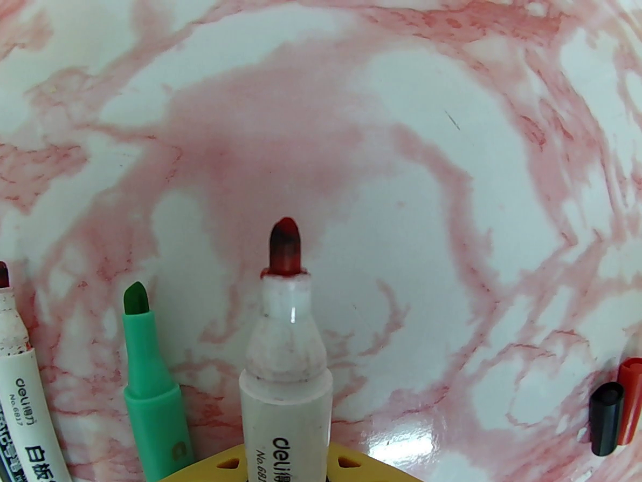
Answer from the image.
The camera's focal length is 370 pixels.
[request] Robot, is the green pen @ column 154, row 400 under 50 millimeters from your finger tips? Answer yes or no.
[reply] Yes
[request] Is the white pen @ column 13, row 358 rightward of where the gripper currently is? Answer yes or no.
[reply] No
